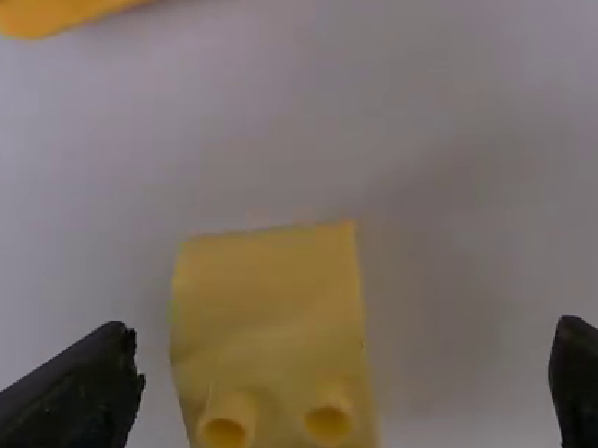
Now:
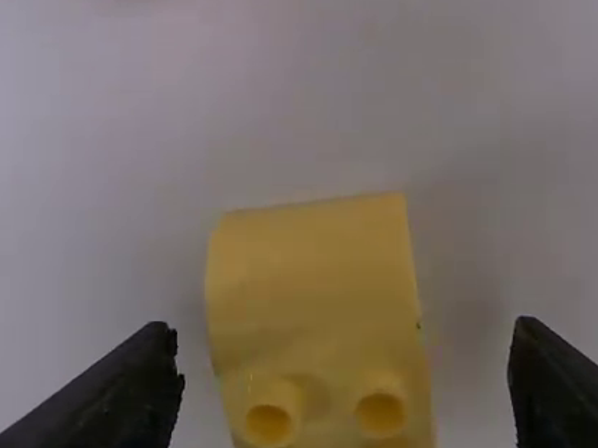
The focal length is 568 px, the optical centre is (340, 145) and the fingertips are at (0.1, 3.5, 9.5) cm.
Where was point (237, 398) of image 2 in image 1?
[195, 409]
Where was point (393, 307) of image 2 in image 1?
[338, 327]
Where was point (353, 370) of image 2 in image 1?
[303, 385]
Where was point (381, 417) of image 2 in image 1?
[328, 428]
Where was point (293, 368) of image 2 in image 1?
[247, 381]
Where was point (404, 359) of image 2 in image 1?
[348, 376]
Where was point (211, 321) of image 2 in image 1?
[174, 337]
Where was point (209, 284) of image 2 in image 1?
[172, 302]
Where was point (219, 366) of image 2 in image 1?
[180, 378]
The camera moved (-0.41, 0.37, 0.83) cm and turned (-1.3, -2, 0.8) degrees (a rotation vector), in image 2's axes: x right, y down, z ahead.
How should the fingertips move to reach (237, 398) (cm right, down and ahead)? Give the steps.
In image 1: (195, 409)
Lens distortion: small
Corrected for the turn = (195, 409) rotated by (1.3, 2, -0.8) degrees = (221, 393)
Disparity in x = 221 - 237 = -16 px
Pixels from centre = 221 - 340 = -119 px
Depth = (focal length * move right - pixels from centre * move ahead) / disparity = (568 * (-0.41) - (-119) * 0.83) / (-16) = (-232.88 - (-98.77)) / (-16) = -134.11 / (-16) = 8.4 cm
Right of the camera = (x - centre x) * depth / focal length = (237 - 340) * 8.4 / 568 = -1.5 cm
Down from the camera = (y - centre y) * depth / focal length = (398 - 145) * 8.4 / 568 = 3.7 cm
Offset = (right, down, depth) - fingertips = (-1.5, 3.7, 8.4) - (0.1, 3.5, 9.5) = (-1.6, 0.2, -1.1) cm
Would the fingertips close on that exact spot? yes
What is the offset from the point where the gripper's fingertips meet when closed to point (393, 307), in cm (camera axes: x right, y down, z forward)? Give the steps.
In image 1: (338, 327)
Lens distortion: small
Corrected for the turn = (338, 327) rotated by (1.3, 2, -0.8) degrees = (360, 313)
Disparity in x = 360 - 393 = -33 px
Pixels from centre = 360 - 340 = 20 px
Depth = (focal length * move right - pixels from centre * move ahead) / disparity = (568 * (-0.41) - 20 * 0.83) / (-33) = (-232.88 - 16.6) / (-33) = -249.48 / (-33) = 7.6 cm
Right of the camera = (x - centre x) * depth / focal length = (393 - 340) * 7.6 / 568 = 0.7 cm
Down from the camera = (y - centre y) * depth / focal length = (307 - 145) * 7.6 / 568 = 2.2 cm
Offset = (right, down, depth) - fingertips = (0.7, 2.2, 7.6) - (0.1, 3.5, 9.5) = (0.6, -1.3, -1.9) cm
Would the fingertips close on that exact spot? no
